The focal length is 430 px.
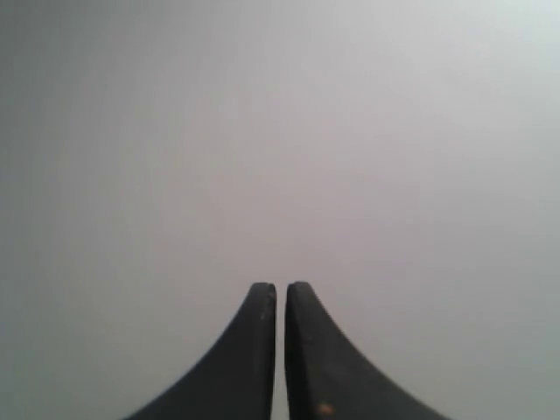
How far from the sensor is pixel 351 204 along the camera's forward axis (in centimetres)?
44.3

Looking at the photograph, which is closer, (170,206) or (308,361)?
(308,361)

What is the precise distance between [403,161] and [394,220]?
0.204ft

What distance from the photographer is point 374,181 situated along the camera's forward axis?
1.457 ft

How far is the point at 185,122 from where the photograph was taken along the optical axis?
464 millimetres

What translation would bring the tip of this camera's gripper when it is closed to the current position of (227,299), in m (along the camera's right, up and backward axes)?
(-0.053, -0.076, -0.321)

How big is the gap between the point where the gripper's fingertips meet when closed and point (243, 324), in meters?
0.031

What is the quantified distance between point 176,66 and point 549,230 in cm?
41.8

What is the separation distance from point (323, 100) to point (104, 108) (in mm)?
236

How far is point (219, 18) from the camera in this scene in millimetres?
472

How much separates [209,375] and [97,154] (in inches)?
17.30

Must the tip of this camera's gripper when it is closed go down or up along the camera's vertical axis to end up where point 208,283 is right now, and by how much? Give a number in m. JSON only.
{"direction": "down", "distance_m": 0.059}

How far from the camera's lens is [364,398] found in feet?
0.218

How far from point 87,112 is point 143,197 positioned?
11.3cm

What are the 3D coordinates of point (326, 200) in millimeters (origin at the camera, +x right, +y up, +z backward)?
(50, -8, -445)

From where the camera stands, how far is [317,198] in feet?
1.463

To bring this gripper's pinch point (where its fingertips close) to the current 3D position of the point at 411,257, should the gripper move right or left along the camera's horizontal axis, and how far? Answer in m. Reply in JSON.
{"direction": "right", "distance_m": 0.132}

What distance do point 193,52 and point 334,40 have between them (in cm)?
15.2

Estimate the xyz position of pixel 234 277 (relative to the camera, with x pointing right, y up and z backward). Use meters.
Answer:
(-0.045, -0.087, -0.443)

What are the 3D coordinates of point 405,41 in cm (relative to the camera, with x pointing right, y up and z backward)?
(13.4, 15.9, -45.7)

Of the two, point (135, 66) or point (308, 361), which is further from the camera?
point (135, 66)

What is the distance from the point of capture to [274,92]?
1.513 ft

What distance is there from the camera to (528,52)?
17.58 inches

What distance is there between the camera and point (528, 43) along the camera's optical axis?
0.448 meters

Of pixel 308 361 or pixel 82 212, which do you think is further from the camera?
pixel 82 212
